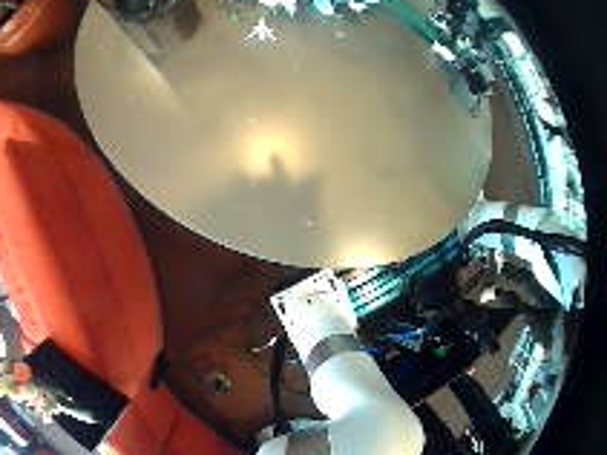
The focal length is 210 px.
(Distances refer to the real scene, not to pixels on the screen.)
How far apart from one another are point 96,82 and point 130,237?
30.11 inches

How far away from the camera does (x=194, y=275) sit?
0.950m

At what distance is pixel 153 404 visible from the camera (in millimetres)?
782

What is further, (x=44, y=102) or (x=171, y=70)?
(x=44, y=102)

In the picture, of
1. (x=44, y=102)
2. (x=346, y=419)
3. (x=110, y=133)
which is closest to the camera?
(x=346, y=419)

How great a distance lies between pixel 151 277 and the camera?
31.89 inches

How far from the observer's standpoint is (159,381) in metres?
0.897

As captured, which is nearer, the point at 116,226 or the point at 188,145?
the point at 188,145

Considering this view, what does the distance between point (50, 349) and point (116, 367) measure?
250 millimetres

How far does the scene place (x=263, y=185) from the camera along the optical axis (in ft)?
0.991

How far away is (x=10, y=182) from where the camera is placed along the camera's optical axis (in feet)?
0.708

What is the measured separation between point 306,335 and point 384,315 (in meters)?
0.216

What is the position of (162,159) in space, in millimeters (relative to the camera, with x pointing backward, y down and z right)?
(-260, -106, -193)

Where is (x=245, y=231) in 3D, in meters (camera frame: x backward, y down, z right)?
(-0.304, 0.006, -0.080)

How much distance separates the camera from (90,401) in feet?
0.904

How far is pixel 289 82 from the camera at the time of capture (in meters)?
0.293

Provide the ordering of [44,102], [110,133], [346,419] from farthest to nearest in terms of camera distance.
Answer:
[44,102] → [110,133] → [346,419]

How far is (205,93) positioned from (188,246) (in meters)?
0.834

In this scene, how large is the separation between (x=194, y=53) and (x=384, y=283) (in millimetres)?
528

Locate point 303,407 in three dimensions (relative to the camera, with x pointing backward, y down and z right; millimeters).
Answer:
(-704, 676, 71)

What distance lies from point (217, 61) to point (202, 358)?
1346 mm

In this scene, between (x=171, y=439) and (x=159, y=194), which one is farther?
(x=171, y=439)

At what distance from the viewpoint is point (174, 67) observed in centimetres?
24.6
